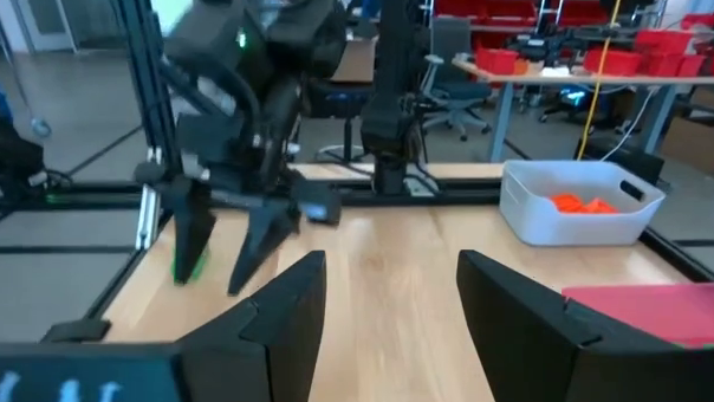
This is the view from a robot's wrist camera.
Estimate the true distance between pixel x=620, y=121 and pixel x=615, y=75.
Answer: 1527 millimetres
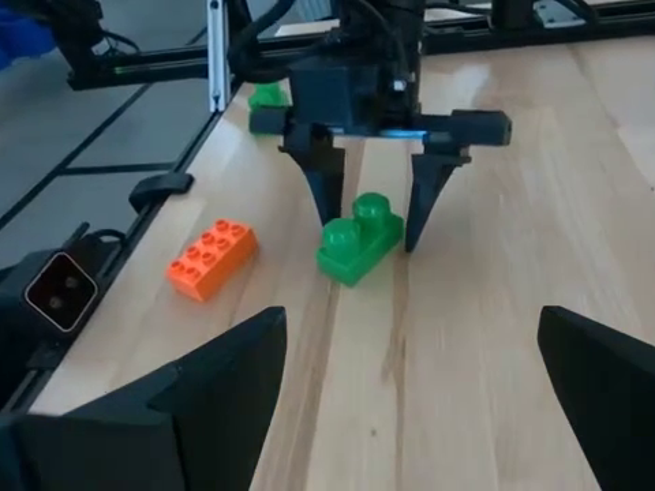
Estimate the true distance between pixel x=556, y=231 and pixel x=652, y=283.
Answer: 69 millimetres
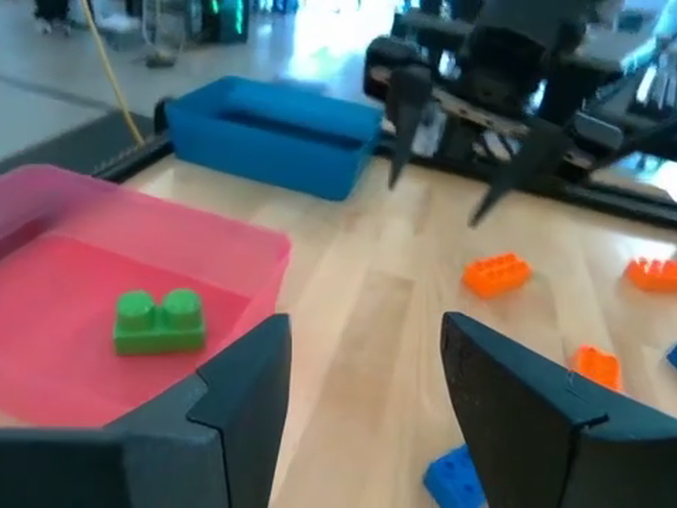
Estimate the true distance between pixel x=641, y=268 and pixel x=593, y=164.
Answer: 263 millimetres
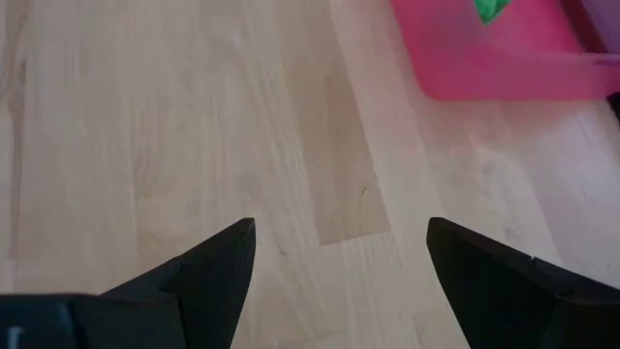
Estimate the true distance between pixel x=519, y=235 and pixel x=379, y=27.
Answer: 185 millimetres
